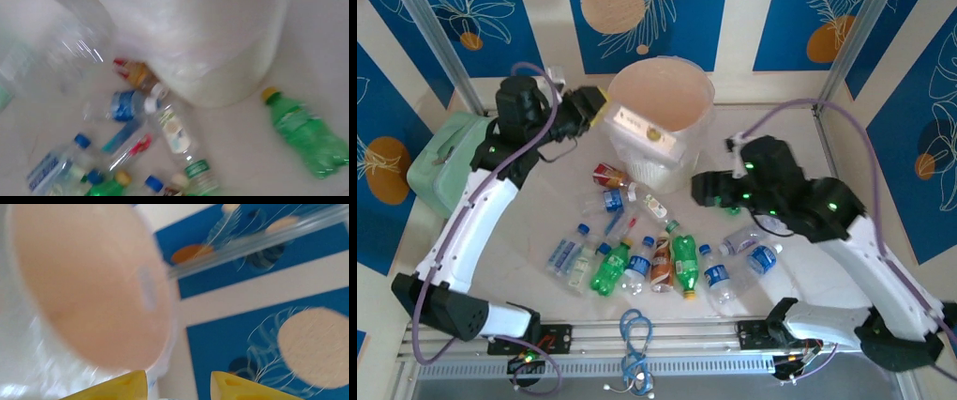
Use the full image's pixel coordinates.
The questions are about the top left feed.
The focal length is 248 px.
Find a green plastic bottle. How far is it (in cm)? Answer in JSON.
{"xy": [304, 132], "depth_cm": 34.3}
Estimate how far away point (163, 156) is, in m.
0.465
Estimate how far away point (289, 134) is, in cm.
35.8
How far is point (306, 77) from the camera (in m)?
0.427
